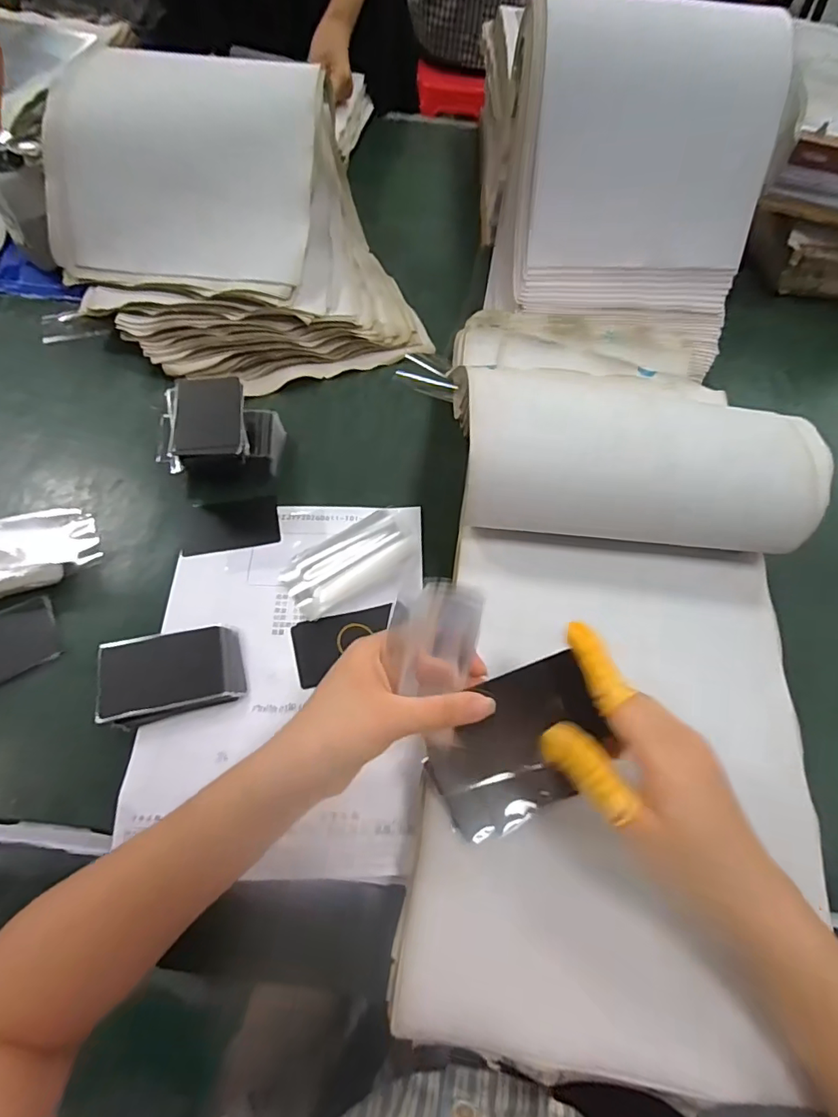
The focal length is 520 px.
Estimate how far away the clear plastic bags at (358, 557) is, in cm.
46.0
